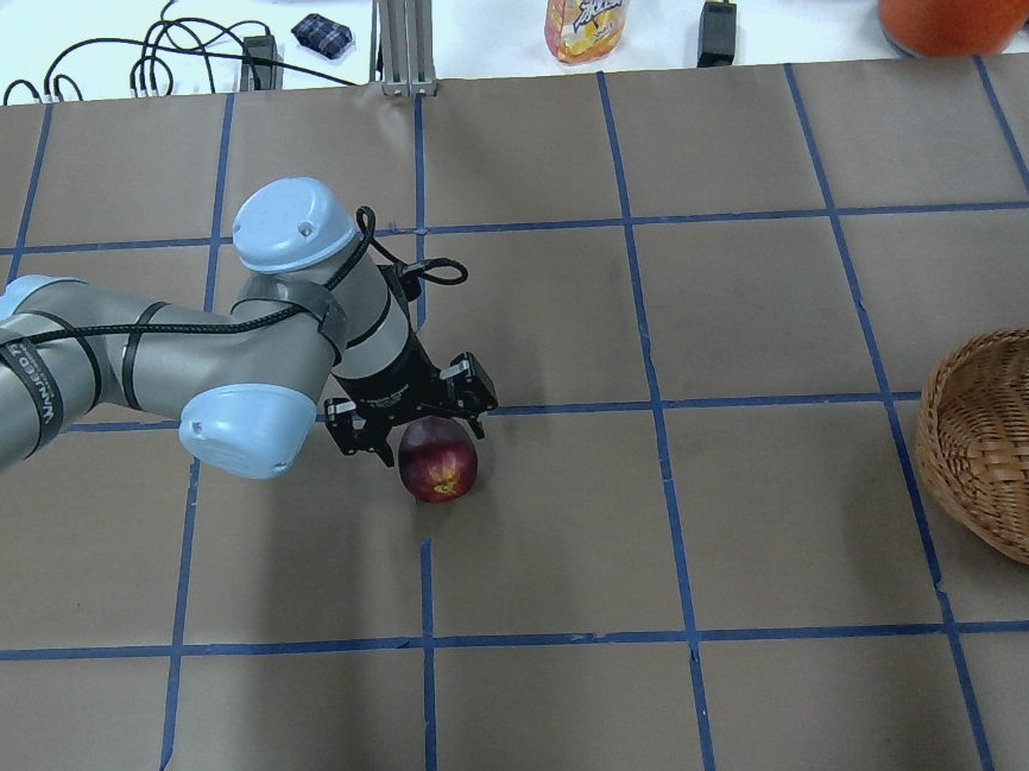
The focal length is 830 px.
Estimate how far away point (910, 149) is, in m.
0.991
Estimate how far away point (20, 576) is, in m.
0.833
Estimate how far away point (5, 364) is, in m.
0.454
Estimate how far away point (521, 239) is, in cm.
97.0
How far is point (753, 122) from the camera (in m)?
1.026
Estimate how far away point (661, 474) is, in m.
0.840
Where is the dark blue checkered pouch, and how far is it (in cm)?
(329, 38), 120.8 cm
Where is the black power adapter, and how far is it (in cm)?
(270, 76), 117.1 cm
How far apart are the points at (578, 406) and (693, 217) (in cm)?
28.4
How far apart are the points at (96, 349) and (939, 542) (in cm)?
77.8
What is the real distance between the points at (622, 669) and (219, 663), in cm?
37.8
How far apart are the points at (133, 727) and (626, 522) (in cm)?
51.0
